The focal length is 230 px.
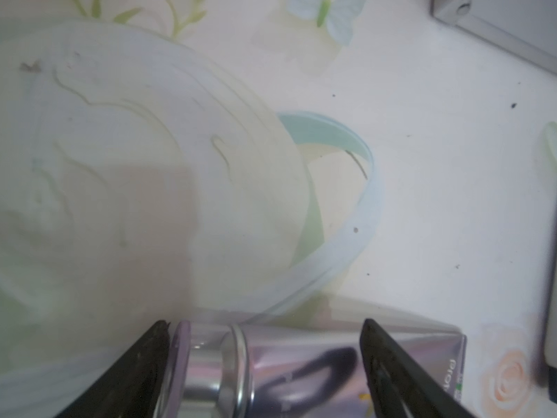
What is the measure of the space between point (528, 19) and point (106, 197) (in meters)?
0.233

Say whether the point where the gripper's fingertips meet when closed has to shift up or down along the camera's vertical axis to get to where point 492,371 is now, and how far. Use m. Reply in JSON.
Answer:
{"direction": "down", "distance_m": 0.042}

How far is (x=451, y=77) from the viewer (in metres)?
0.143

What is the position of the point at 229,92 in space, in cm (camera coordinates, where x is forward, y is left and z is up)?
(10.6, 2.3, 5.0)

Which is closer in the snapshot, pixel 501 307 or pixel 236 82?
pixel 236 82

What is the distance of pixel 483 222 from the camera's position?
0.148m

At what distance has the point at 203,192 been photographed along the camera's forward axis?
0.102 m

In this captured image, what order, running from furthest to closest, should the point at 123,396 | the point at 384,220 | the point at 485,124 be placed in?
the point at 485,124, the point at 384,220, the point at 123,396

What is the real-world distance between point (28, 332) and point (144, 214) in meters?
0.057

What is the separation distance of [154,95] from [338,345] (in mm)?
130

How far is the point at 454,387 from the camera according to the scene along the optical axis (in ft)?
0.439

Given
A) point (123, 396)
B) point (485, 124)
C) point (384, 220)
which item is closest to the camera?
point (123, 396)

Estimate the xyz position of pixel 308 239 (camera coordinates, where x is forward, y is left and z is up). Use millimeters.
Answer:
(116, -14, -14)

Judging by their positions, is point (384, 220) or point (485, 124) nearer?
point (384, 220)

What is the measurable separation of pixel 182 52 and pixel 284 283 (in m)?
0.108

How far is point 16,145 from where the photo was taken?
0.083 metres

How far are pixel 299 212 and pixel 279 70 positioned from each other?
0.066 m

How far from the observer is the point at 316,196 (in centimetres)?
11.7

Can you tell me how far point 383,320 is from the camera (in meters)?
0.127

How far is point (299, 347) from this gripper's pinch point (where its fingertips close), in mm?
15

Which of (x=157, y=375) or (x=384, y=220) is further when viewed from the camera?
(x=384, y=220)

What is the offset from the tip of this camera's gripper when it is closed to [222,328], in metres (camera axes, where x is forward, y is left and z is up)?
(0.004, 0.020, 0.001)

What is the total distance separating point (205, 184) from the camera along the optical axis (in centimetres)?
10.2

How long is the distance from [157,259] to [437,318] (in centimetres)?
15.0

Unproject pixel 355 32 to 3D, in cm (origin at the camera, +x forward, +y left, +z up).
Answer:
(12.6, -4.1, 8.9)

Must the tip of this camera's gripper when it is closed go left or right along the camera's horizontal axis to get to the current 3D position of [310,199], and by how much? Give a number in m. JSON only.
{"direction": "right", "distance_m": 0.019}

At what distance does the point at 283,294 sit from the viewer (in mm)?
111
